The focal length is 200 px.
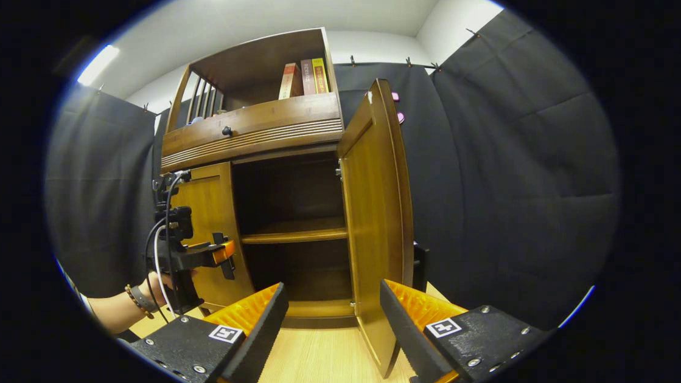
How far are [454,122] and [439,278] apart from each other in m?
1.033

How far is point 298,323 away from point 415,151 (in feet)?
3.419

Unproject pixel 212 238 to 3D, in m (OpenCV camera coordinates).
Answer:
(-0.354, 0.150, 0.439)

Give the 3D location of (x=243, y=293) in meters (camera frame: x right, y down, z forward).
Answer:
(-0.283, 0.348, 0.448)

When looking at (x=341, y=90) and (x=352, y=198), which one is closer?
(x=352, y=198)

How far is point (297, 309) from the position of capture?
0.499 metres

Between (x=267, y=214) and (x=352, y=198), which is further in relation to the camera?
(x=267, y=214)

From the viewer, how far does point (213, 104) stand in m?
0.745

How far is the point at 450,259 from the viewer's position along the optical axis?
3.068ft

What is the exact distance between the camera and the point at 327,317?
1.515ft

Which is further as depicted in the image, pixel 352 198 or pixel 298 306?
pixel 298 306

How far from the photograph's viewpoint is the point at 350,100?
95.7 cm

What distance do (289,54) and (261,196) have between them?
2.403ft

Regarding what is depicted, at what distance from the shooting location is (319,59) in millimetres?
603

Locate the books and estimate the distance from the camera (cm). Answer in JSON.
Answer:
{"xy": [305, 77], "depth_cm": 59.0}

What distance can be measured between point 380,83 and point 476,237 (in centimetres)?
110.8

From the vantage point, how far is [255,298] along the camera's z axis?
0.107 meters

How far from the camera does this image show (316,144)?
445mm
